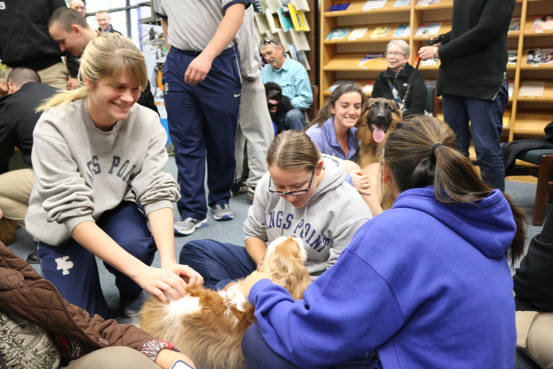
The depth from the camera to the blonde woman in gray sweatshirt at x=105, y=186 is 7 feet.
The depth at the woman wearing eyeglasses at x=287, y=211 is 7 feet.
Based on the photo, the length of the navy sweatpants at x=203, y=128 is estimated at 3 feet.
